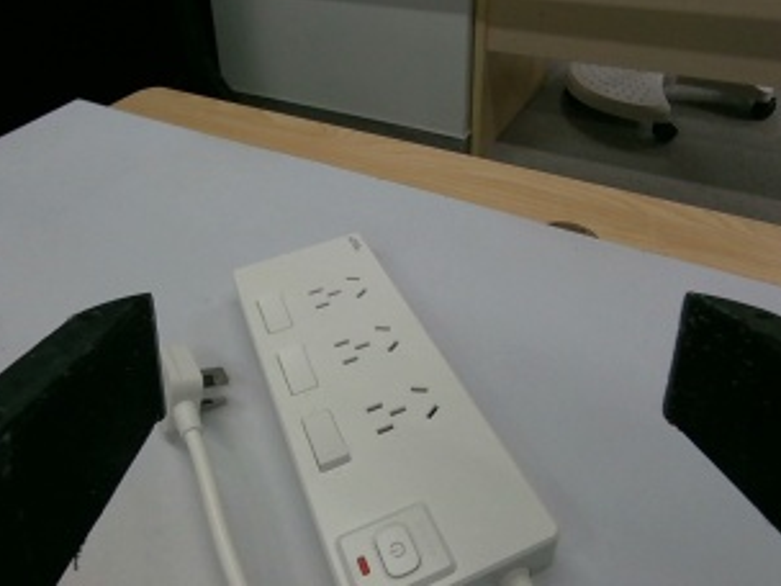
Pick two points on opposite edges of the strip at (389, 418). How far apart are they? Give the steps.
Real size ≈ 8.4 cm
Endpoints: (292, 453), (466, 392)
Size in the image = √((466 - 292)² + (453 - 392)²) = 184 px
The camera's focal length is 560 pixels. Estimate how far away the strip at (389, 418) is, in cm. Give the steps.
Distance from the camera = focal length × real size / size in the image = 560 × 8.4 / 184 = 25.6 cm
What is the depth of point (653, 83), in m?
1.71
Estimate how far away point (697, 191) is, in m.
1.43
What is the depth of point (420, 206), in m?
0.42
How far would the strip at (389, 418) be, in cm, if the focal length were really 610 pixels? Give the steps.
Distance from the camera = focal length × real size / size in the image = 610 × 8.4 / 184 = 27.8 cm
